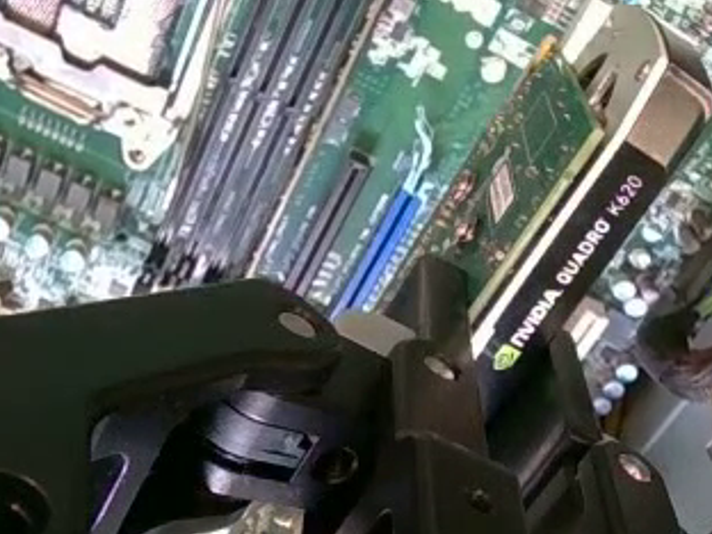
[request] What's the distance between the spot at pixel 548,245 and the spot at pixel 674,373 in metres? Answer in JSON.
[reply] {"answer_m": 0.156}
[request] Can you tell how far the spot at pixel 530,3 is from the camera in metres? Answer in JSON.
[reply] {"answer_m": 0.291}
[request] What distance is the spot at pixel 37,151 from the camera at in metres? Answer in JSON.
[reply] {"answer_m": 0.323}
